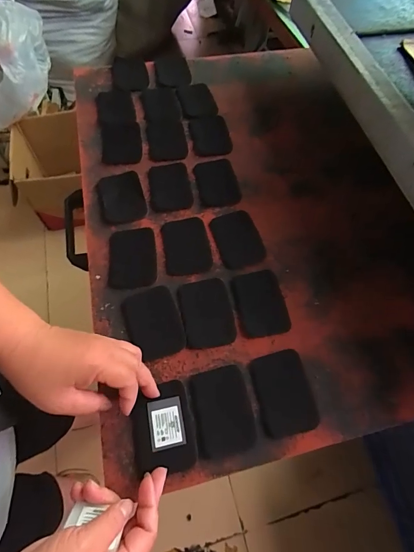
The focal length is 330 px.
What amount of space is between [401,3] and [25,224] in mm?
1574

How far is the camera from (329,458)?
104.6 cm

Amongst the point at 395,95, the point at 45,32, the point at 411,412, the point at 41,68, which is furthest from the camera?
the point at 45,32

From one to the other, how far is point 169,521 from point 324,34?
4.031ft

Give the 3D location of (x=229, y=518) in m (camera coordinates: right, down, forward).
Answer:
(0.068, 0.706, 1.001)

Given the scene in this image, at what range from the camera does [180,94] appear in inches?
23.53

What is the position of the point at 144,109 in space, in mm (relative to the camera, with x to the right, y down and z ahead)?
(-109, -296, 578)

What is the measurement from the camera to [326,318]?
429mm

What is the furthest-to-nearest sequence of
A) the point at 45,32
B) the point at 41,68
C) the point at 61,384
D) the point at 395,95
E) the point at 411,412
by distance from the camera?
1. the point at 45,32
2. the point at 41,68
3. the point at 395,95
4. the point at 411,412
5. the point at 61,384

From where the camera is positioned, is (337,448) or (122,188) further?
(337,448)

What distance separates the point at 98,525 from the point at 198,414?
5.31 inches

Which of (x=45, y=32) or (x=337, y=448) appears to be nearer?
(x=337, y=448)

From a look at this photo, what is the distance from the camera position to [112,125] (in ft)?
1.824

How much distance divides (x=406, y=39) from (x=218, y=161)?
0.338 m

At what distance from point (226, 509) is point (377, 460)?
1.520 feet

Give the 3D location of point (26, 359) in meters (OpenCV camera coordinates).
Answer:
(-0.155, 0.072, 0.296)

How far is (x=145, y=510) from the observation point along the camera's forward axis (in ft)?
0.976

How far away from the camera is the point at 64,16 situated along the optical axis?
137.9cm

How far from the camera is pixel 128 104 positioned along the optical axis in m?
0.583

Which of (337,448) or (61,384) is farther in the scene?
(337,448)

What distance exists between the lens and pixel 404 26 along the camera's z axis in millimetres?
503

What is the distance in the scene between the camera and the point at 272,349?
1.337 ft

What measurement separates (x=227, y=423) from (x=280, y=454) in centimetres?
6.4
